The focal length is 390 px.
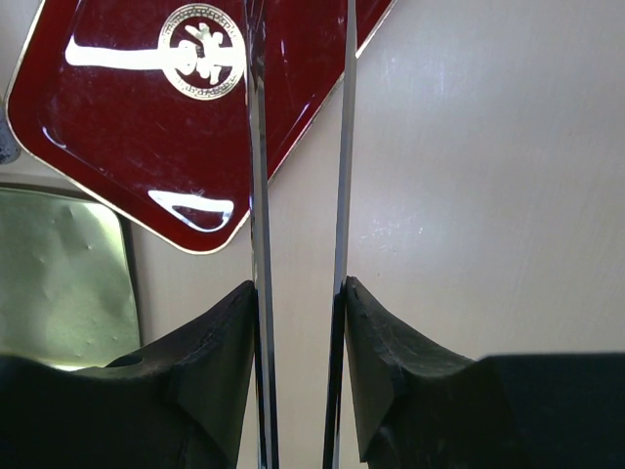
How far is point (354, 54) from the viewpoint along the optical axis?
23.7 cm

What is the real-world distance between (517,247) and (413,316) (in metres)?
0.095

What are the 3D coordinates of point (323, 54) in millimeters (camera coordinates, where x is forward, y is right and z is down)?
(242, 6, -115)

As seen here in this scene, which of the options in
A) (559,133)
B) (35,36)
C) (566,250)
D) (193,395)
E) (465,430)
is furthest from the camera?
(566,250)

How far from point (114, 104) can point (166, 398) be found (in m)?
0.257

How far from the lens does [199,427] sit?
0.072 metres

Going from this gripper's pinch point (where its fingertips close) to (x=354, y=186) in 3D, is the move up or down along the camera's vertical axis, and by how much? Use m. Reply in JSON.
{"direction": "up", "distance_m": 0.056}

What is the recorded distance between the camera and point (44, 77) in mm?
249

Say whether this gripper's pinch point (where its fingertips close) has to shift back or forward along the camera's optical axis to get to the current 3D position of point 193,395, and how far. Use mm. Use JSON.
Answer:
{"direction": "back", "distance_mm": 80}

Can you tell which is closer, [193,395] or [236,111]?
[193,395]

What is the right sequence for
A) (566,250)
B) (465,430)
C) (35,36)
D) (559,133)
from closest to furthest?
(465,430)
(35,36)
(559,133)
(566,250)

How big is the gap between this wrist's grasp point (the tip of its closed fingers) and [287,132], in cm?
14.4

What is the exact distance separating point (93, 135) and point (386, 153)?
20.4 centimetres

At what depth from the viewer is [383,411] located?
62 mm

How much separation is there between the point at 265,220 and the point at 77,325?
194mm

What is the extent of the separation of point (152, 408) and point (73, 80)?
0.273 m

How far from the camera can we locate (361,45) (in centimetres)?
23.3

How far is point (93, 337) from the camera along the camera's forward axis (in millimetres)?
333

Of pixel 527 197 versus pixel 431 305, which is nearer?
pixel 527 197

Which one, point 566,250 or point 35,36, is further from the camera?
point 566,250

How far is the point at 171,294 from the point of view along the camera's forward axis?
316 millimetres

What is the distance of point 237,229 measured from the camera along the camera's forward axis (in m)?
0.279

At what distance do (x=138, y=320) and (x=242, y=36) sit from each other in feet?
0.781

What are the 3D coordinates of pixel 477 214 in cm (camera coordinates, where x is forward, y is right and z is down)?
(28.1, 11.9, -1.7)

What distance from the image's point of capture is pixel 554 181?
27.0cm

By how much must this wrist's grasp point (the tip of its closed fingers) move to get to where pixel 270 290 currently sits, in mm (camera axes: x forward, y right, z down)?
(157, -29, 23)

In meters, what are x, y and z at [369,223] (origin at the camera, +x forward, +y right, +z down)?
(0.286, 0.041, -0.010)
